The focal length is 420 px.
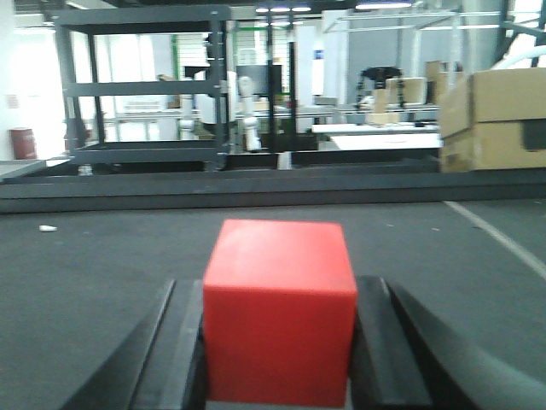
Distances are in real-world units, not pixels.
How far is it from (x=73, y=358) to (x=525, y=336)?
57.4 centimetres

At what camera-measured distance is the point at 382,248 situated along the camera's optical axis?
840 millimetres

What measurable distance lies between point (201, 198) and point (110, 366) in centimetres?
108.8

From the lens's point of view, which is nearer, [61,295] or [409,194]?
[61,295]

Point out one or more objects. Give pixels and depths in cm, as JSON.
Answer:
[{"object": "small matte red cube", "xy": [278, 313], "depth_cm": 8.9}]

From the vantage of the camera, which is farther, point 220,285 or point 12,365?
point 12,365

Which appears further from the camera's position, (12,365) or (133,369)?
(12,365)

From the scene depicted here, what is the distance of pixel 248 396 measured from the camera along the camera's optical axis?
4.00 inches

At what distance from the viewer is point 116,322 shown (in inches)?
24.43

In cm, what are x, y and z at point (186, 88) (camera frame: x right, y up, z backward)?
(-37.3, 44.4, -183.0)

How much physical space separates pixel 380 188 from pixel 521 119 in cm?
38.5

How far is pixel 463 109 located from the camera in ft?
3.697

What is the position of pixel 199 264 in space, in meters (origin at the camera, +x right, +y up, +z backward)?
(-0.140, -0.140, -0.808)

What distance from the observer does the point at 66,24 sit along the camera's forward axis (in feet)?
6.294

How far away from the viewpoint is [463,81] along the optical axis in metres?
1.125

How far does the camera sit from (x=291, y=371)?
0.095 m

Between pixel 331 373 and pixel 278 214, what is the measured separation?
0.974m

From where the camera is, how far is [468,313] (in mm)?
608
